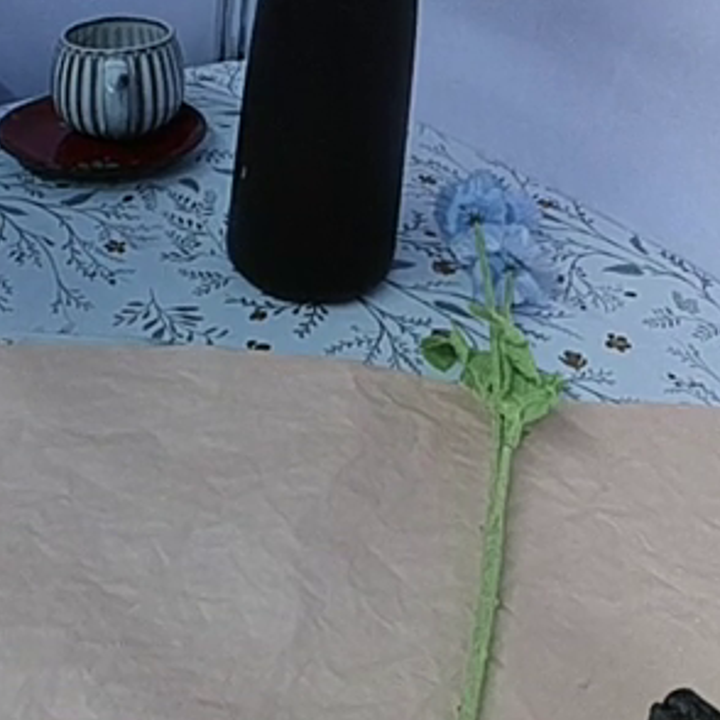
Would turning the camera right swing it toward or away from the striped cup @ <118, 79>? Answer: away from
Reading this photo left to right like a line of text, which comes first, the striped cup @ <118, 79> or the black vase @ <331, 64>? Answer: the striped cup
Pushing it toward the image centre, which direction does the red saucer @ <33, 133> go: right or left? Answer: right
